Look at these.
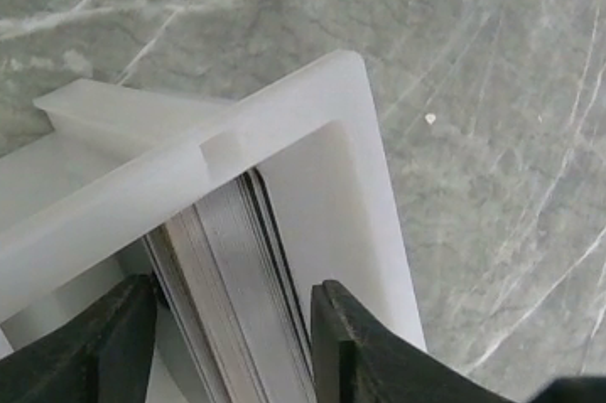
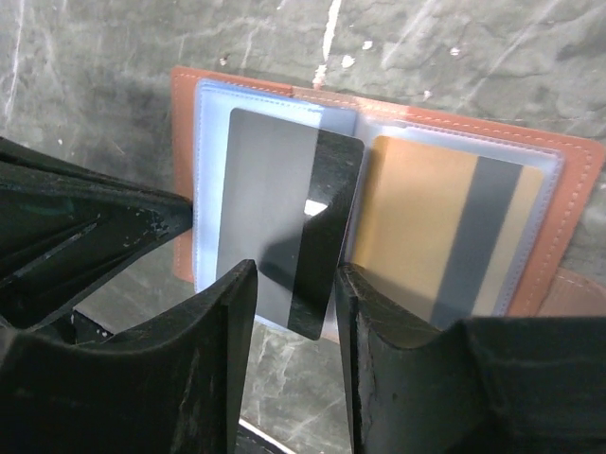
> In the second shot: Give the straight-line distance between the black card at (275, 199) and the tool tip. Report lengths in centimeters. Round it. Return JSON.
{"estimate_cm": 3}
